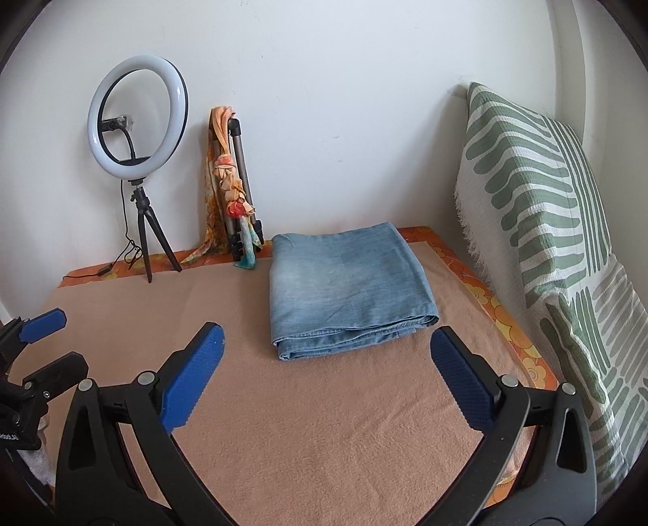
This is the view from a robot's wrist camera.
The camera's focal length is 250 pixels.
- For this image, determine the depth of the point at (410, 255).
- 42.1 centimeters
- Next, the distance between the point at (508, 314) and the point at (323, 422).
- 37.9 centimeters
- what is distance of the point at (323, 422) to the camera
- 24.7 centimeters
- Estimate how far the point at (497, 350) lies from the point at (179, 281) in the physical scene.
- 61.5 centimeters
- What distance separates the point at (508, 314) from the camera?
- 37.3 centimeters
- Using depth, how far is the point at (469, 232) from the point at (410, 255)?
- 21.1 centimeters
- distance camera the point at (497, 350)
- 31.1 centimeters
